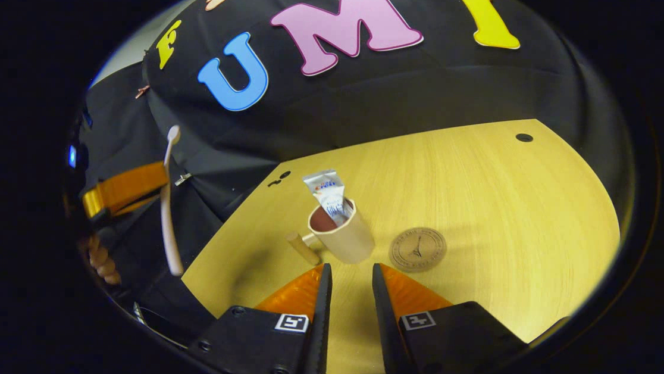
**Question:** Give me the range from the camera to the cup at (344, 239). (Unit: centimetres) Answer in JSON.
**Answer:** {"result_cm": 25.5}

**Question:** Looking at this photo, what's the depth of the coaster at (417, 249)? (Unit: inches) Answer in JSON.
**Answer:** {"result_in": 10.3}

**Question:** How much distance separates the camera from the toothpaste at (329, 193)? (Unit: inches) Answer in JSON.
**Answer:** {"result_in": 10.3}

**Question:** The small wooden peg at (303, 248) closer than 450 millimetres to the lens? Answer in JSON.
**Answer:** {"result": true}

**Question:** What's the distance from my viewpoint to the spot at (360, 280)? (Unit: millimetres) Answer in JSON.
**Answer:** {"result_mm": 261}

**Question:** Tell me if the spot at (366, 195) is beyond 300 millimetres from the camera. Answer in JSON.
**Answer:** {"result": true}

